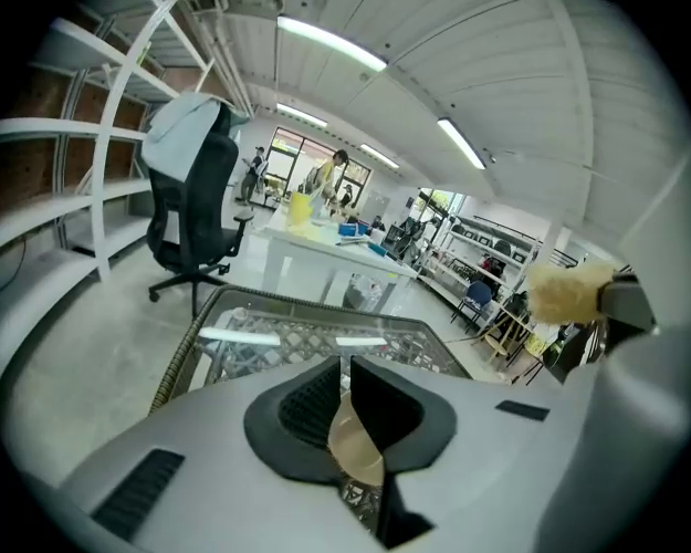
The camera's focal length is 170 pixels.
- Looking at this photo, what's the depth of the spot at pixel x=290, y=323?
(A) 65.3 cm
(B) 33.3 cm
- B
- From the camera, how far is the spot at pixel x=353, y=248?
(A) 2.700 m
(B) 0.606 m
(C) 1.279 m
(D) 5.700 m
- B
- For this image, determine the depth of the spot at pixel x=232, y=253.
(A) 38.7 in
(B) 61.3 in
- A
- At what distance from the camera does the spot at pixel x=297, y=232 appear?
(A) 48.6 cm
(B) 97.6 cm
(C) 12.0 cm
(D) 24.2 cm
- A
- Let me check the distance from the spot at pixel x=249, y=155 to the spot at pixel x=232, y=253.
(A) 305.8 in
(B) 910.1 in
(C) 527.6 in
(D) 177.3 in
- D
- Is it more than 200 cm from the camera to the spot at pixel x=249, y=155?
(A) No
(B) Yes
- B
